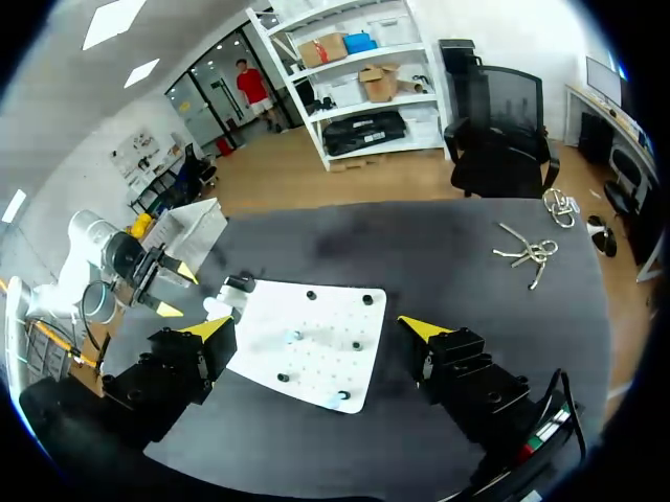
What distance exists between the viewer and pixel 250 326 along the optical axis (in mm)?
309

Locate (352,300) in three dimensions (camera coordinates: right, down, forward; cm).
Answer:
(3.8, 7.4, 28.0)

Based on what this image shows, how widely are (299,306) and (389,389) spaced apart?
0.545 feet

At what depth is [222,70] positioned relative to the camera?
299.9 centimetres

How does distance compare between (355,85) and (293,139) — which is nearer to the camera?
(355,85)

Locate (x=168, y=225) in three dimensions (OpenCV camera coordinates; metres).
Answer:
(-0.553, -0.066, 0.651)

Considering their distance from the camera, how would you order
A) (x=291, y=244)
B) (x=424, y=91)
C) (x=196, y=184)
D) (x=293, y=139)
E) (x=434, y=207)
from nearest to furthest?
1. (x=434, y=207)
2. (x=291, y=244)
3. (x=424, y=91)
4. (x=196, y=184)
5. (x=293, y=139)

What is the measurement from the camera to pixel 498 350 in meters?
0.17

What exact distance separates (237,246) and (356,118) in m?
1.88

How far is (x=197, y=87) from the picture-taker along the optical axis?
3.21 m

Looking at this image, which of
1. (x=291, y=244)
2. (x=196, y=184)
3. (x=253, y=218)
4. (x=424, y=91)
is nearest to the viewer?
(x=291, y=244)

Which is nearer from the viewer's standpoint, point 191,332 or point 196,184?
point 191,332

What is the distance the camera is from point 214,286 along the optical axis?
0.42 metres

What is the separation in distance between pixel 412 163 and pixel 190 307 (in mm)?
1846

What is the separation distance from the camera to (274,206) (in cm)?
202.2

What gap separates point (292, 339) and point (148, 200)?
4038 mm

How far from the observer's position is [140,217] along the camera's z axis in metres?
2.31

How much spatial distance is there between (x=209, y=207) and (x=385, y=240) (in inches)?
16.70

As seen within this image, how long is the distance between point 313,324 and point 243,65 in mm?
4010

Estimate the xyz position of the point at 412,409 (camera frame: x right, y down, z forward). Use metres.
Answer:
(0.094, 0.174, 0.170)

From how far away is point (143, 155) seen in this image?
3.06 meters

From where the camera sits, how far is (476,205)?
0.999 ft

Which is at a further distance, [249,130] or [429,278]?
[249,130]
